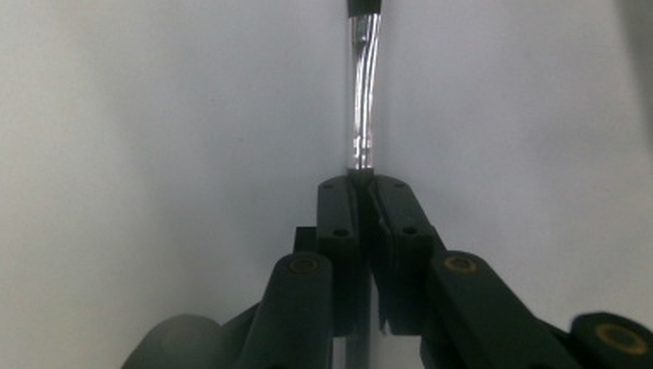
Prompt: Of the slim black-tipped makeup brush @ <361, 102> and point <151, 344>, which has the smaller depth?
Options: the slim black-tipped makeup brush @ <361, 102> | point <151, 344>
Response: point <151, 344>

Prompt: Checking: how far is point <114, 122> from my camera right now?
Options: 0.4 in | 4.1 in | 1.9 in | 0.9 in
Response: 4.1 in

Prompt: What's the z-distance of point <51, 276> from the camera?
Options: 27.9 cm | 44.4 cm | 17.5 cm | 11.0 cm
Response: 11.0 cm

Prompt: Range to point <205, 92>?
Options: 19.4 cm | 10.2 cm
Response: 10.2 cm

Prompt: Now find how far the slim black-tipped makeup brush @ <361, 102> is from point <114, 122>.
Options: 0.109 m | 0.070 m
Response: 0.070 m

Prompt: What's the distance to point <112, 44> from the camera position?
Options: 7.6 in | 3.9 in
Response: 3.9 in

